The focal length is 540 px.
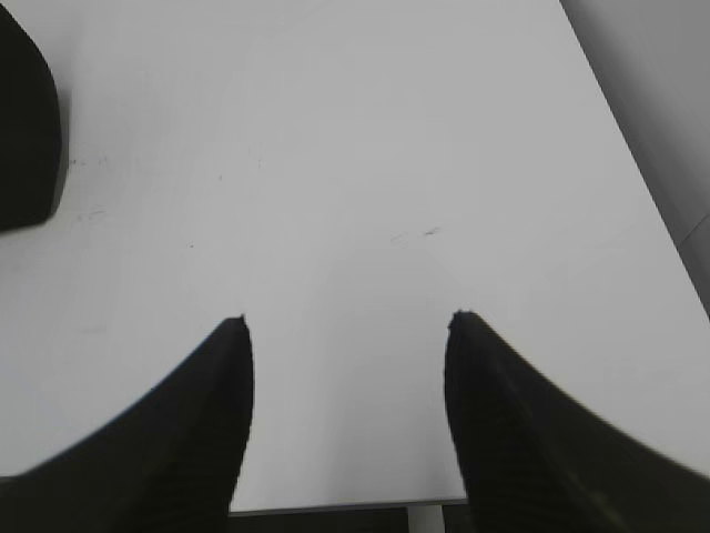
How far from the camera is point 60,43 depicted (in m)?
0.505

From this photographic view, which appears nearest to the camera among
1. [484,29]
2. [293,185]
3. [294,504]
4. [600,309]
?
[294,504]

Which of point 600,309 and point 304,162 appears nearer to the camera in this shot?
point 600,309

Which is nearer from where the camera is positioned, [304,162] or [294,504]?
[294,504]

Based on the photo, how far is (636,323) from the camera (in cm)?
34.2

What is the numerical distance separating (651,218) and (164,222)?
13.65 inches

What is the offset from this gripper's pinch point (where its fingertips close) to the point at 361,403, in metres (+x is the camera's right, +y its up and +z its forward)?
(0.003, -0.066, 0.198)

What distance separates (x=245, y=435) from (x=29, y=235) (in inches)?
13.80

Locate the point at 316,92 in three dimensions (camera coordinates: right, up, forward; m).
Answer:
(-0.035, 0.131, 0.466)

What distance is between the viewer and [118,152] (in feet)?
1.417

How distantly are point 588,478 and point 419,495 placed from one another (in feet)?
0.824

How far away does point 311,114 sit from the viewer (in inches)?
17.74

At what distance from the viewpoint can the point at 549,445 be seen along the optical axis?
7.2 centimetres

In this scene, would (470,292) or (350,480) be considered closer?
(350,480)

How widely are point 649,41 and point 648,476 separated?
1.626 feet

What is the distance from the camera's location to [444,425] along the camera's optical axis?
31.1 cm

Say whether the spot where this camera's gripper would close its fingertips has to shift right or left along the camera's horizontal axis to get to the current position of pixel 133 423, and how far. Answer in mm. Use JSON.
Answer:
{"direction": "left", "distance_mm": 30}

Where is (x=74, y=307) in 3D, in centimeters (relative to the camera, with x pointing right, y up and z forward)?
(-18.4, -4.0, 35.8)

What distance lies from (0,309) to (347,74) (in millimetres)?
318

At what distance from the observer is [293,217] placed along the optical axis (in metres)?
0.394

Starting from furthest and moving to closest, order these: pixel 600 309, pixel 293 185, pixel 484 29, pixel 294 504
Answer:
pixel 484 29 > pixel 293 185 > pixel 600 309 > pixel 294 504

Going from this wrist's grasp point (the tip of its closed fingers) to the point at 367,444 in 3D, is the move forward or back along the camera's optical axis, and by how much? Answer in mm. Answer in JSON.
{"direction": "forward", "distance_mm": 185}

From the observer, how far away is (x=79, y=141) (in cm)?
43.9

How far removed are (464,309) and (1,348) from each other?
292 millimetres

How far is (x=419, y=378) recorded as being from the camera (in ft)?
1.069

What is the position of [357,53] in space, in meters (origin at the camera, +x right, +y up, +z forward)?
(0.000, 0.173, 0.492)

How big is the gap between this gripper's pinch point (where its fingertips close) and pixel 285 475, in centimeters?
20.7
